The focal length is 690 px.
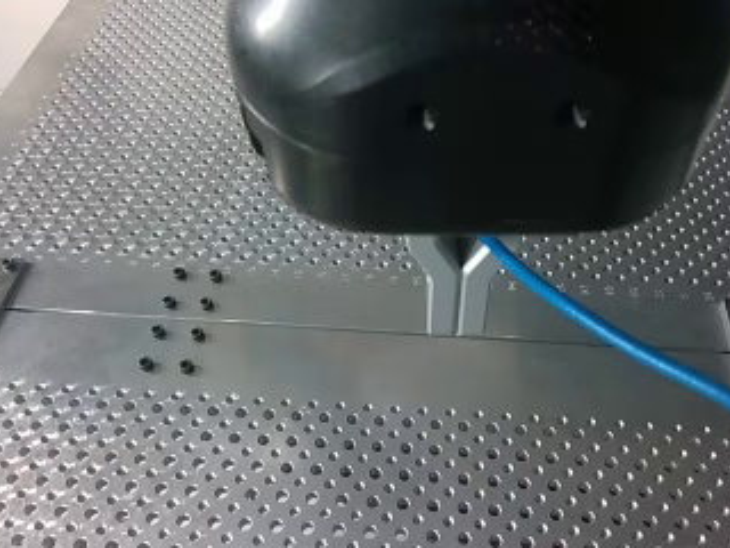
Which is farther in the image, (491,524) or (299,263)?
(299,263)

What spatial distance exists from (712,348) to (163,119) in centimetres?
56.0

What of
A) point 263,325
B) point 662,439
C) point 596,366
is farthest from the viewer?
point 263,325

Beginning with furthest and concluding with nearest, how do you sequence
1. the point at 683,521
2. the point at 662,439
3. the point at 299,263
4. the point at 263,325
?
the point at 299,263 → the point at 263,325 → the point at 662,439 → the point at 683,521

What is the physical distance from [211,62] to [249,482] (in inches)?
20.09

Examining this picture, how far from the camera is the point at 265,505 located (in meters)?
0.453

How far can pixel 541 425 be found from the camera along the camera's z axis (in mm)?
483

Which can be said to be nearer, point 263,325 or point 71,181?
point 263,325

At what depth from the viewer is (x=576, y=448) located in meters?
0.470

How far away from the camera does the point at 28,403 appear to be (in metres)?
0.511

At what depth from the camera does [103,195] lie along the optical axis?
25.82 inches

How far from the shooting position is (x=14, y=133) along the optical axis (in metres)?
0.718

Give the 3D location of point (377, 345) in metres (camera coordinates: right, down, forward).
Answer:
(0.010, 0.056, 0.534)

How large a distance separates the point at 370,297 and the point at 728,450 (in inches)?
11.24

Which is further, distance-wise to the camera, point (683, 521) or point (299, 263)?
point (299, 263)

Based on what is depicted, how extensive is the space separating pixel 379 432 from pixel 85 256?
302 millimetres

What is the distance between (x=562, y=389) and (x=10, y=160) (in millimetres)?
554

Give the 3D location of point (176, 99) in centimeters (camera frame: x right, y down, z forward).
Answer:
(-19.8, -18.4, 75.1)

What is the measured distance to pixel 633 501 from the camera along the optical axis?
44.5 cm

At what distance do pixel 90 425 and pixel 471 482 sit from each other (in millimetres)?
269

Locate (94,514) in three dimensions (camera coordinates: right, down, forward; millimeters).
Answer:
(-175, 157, 458)

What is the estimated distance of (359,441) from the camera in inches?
18.89

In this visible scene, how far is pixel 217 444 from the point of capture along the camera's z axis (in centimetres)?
48.3
